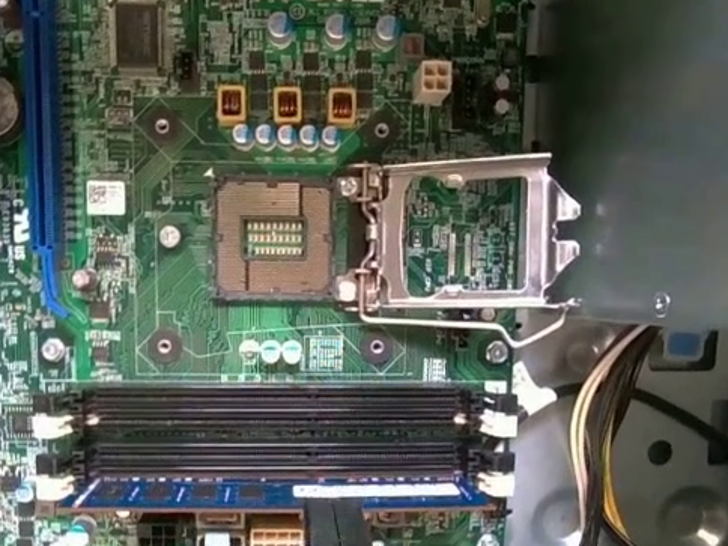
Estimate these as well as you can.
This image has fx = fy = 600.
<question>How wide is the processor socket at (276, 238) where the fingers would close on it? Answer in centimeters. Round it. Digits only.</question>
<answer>4</answer>
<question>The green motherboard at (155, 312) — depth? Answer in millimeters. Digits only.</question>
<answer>207</answer>
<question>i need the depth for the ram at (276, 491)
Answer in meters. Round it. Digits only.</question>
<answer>0.20</answer>
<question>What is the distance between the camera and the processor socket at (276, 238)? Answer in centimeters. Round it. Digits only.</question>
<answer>21</answer>
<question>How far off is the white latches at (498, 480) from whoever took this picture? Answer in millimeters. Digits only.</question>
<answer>199</answer>
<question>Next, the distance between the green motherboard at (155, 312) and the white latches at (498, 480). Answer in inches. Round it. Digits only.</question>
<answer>5</answer>
